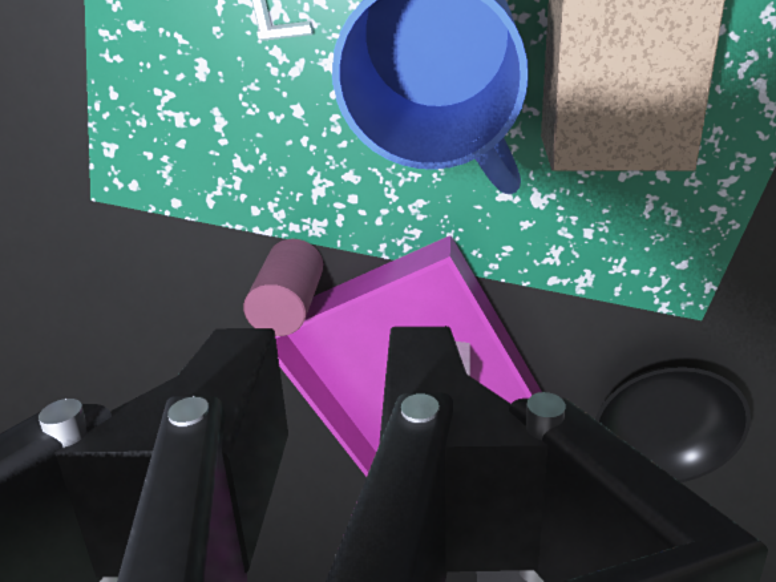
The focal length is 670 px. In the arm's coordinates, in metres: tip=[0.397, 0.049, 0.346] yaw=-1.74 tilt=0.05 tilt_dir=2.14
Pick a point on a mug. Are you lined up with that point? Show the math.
Mug: at (433, 69)
Going straight down, the gripper lands at: (424, 36)
Error right in the image ≈ 0.005 m
Error up in the image ≈ -0.018 m
Image right, in the arm's axes = (cos(yaw), sin(yaw)) = (cos(-1.74), sin(-1.74)) = (-0.168, -0.986)
Image up, in the arm's axes = (-sin(yaw), cos(yaw)) = (0.986, -0.168)
Move = error right * image right + error up * image up = 0.005 * (-0.168, -0.986) + (-0.018) * (0.986, -0.168) = (-0.019, -0.002) m
Target = tip + move = (0.397, 0.049) + (-0.019, -0.002) = (0.378, 0.047) m
Length of the move = sqrt((-0.019)^2 + (-0.002)^2) = 0.019 m
Lined up (within 0.02 m)? 0.019 < 0.02, so yes
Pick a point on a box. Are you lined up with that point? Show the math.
Box: at (630, 56)
Going straight down, the gripper lands at: (424, 36)
Error right in the image ≈ 0.095 m
Error up in the image ≈ 0.000 m
Image right, in the arm's axes = (cos(yaw), sin(yaw)) = (cos(-1.74), sin(-1.74)) = (-0.168, -0.986)
Image up, in the arm's axes = (-sin(yaw), cos(yaw)) = (0.986, -0.168)
Move = error right * image right + error up * image up = 0.095 * (-0.168, -0.986) + 0.000 * (0.986, -0.168) = (-0.016, -0.094) m
Target = tip + move = (0.397, 0.049) + (-0.016, -0.094) = (0.381, -0.045) m
Length of the move = sqrt((-0.016)^2 + (-0.094)^2) = 0.095 m
Lined up (within 0.02 m)? 0.095 >= 0.02, so no
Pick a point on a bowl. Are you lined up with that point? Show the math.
Bowl: at (679, 419)
Going straight down, the gripper lands at: (424, 36)
Error right in the image ≈ 0.172 m
Error up in the image ≈ -0.262 m
Image right, in the arm's axes = (cos(yaw), sin(yaw)) = (cos(-1.74), sin(-1.74)) = (-0.168, -0.986)
Image up, in the arm's axes = (-sin(yaw), cos(yaw)) = (0.986, -0.168)
Move = error right * image right + error up * image up = 0.172 * (-0.168, -0.986) + (-0.262) * (0.986, -0.168) = (-0.287, -0.126) m
Target = tip + move = (0.397, 0.049) + (-0.287, -0.126) = (0.110, -0.077) m
Length of the move = sqrt((-0.287)^2 + (-0.126)^2) = 0.313 m
Lined up (within 0.02 m)? 0.313 >= 0.02, so no
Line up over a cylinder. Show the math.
Cylinder: at (285, 287)
Going straight down, the gripper lands at: (424, 36)
Error right in the image ≈ -0.075 m
Error up in the image ≈ -0.124 m
Image right, in the arm's axes = (cos(yaw), sin(yaw)) = (cos(-1.74), sin(-1.74)) = (-0.168, -0.986)
Image up, in the arm's axes = (-sin(yaw), cos(yaw)) = (0.986, -0.168)
Move = error right * image right + error up * image up = -0.075 * (-0.168, -0.986) + (-0.124) * (0.986, -0.168) = (-0.110, 0.095) m
Target = tip + move = (0.397, 0.049) + (-0.110, 0.095) = (0.287, 0.144) m
Length of the move = sqrt((-0.110)^2 + 0.095^2) = 0.145 m
Lined up before moving (within 0.02 m)? 0.145 >= 0.02, so no
